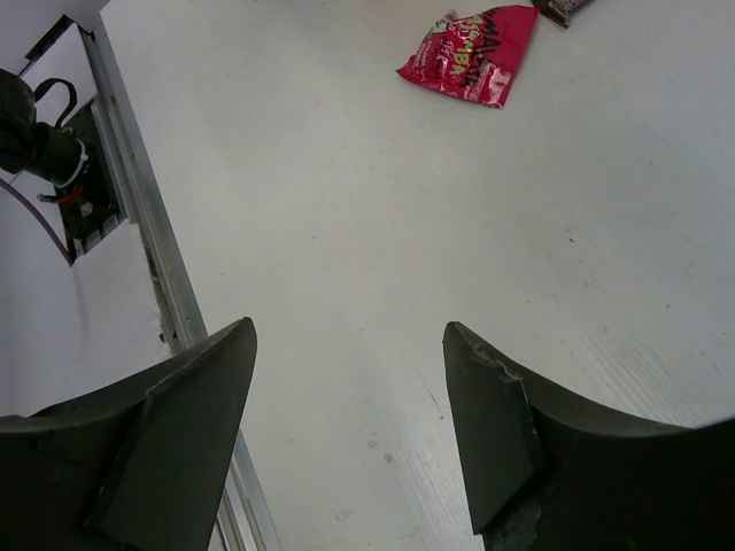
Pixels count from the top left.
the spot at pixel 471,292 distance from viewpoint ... 0.324 m.
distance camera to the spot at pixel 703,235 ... 0.273 m.
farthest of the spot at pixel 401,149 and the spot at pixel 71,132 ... The spot at pixel 71,132.
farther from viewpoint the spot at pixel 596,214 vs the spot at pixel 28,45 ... The spot at pixel 28,45.
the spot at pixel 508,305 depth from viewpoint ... 0.311 m.
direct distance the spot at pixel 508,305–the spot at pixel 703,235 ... 0.124 m.
